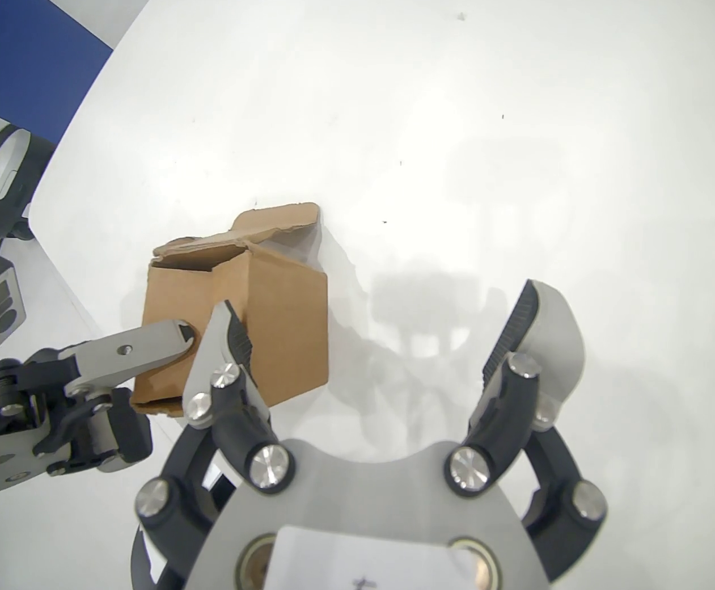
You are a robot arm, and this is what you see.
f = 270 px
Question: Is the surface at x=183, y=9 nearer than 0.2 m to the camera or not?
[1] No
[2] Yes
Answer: [1] No

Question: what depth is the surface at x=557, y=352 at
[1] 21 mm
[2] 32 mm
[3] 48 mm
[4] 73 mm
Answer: [4] 73 mm

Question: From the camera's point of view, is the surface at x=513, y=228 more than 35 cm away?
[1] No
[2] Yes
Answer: [1] No

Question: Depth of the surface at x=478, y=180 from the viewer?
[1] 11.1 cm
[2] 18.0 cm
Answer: [2] 18.0 cm

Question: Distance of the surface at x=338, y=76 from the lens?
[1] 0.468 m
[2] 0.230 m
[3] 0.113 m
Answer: [2] 0.230 m

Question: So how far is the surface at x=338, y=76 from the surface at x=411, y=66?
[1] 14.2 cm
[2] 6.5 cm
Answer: [2] 6.5 cm

